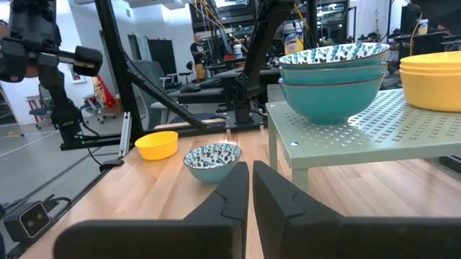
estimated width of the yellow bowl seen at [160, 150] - 4 in.
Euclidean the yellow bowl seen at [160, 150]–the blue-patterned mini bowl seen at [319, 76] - 19 in.
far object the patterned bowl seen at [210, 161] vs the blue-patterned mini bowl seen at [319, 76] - The patterned bowl.
